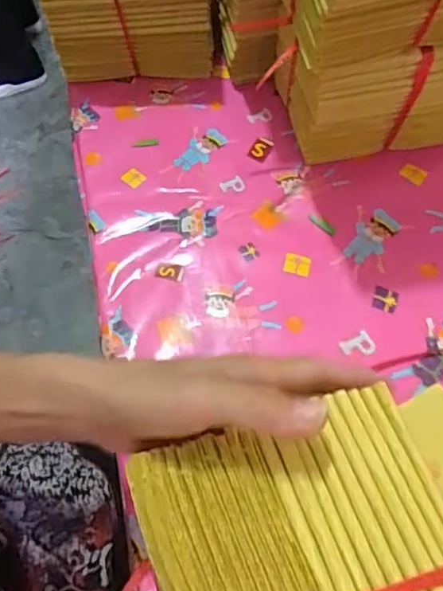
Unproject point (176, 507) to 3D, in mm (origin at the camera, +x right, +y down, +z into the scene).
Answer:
(-22, 94, 266)

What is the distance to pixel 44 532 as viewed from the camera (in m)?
0.503

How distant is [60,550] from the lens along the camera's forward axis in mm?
509

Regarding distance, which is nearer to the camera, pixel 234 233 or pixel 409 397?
pixel 409 397

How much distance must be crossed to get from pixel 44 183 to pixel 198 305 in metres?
1.094

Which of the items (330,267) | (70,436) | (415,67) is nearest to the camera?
(70,436)

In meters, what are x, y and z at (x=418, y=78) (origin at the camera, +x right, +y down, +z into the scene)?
(0.154, -0.171, 0.414)

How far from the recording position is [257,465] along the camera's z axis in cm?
27.3

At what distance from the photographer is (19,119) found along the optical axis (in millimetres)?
1513

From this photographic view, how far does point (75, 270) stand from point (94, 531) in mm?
880

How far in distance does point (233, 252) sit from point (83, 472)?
0.855 ft

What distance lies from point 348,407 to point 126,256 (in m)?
0.243

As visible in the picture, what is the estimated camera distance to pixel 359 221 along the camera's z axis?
0.475 m

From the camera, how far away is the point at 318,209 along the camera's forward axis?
0.478 meters

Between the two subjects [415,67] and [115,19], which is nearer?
[415,67]

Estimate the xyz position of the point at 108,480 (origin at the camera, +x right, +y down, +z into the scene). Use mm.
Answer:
(-110, 171, 544)

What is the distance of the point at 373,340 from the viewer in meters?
0.428

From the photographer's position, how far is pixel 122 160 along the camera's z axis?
19.71 inches

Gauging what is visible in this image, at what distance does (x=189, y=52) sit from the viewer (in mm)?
521

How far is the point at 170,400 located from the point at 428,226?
1.036 feet

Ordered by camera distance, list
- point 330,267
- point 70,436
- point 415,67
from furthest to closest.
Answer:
point 330,267 > point 415,67 > point 70,436

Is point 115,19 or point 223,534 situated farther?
point 115,19

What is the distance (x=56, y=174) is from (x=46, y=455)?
3.309 ft
